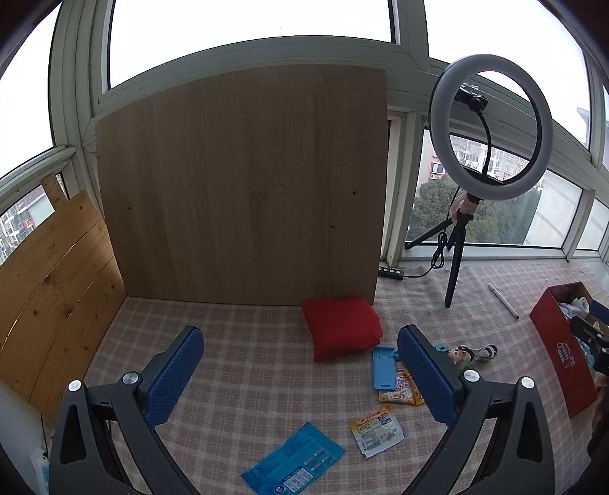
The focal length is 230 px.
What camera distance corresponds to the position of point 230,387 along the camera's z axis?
0.298m

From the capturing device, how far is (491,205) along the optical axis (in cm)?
46.0

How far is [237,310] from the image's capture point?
1.382 ft

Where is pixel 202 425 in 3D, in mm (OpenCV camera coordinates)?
(-138, 233, 245)

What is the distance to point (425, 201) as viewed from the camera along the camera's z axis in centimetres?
48.0

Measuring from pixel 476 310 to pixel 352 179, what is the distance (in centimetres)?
37.3

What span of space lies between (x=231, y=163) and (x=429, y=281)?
17.82 inches

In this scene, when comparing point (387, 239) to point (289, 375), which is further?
point (387, 239)

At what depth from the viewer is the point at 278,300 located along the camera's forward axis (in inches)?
16.72

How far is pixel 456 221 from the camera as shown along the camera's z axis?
13.97 inches

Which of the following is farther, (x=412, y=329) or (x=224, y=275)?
(x=224, y=275)

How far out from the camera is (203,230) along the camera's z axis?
0.370 meters

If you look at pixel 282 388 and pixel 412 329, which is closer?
pixel 412 329

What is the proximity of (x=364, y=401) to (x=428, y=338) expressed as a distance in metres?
0.164

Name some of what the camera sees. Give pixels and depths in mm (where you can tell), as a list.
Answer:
- red pouch (341,328): 339 mm
- blue flat pack (293,463)
- checked tablecloth (244,366): 329 mm
- wooden board (244,183): 336 mm
- blue holder (383,368): 309 mm

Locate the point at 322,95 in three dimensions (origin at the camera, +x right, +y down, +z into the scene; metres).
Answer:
(0.031, -0.235, 0.276)

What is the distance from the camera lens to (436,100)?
0.742 ft

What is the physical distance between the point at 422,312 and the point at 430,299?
42mm
